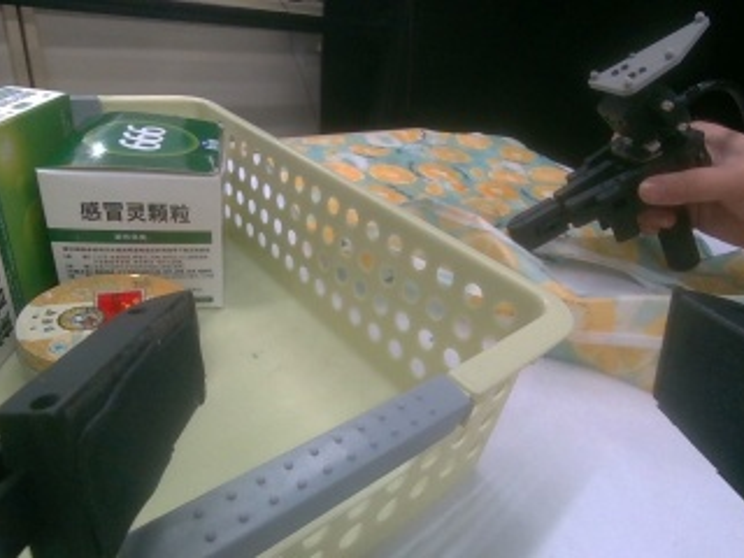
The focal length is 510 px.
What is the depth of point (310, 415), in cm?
21.9
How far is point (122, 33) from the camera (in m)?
1.327
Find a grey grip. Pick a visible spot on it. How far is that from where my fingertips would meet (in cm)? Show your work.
Where the fingertips would meet: pixel (425, 307), depth ≈ 11.2 cm
Grey grip: pixel (317, 477), depth ≈ 9.5 cm
Ahead = object depth - fingertip depth = 9.5 - 11.2 = -1.7 cm
Right of the fingertips ≈ -2.2 cm
Down from the fingertips ≈ 3.1 cm
Distance = √(ahead² + right² + down²) = √((-1.7)² + (-2.2)² + 3.1²) = 4.2 cm
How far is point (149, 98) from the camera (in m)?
0.316
